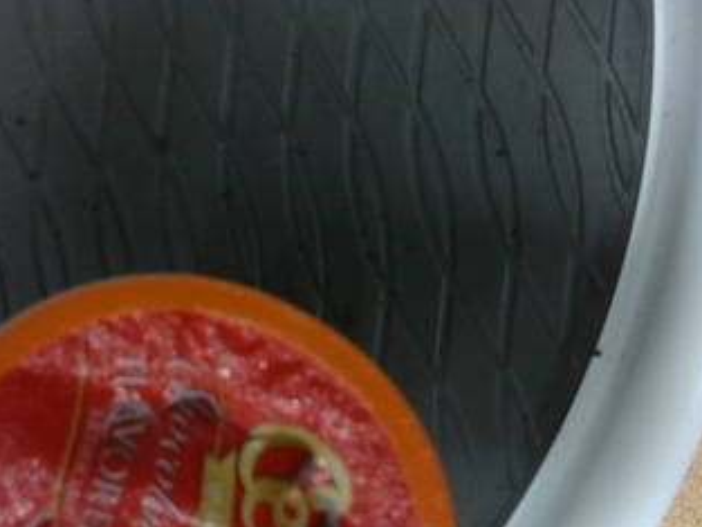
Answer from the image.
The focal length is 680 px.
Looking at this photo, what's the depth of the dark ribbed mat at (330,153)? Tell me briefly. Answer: It's 10.8 cm away.
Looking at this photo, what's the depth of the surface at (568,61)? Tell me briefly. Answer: That's 10.7 cm.
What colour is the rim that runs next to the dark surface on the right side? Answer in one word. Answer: White
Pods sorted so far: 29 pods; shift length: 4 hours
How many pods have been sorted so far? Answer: 29 pods
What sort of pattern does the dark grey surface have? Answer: Raised, wavy crisscrossing lines
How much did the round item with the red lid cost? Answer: I can't tell its price from the photo.
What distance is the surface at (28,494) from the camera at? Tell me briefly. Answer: The surface at (28,494) sits about 6.4 cm away.
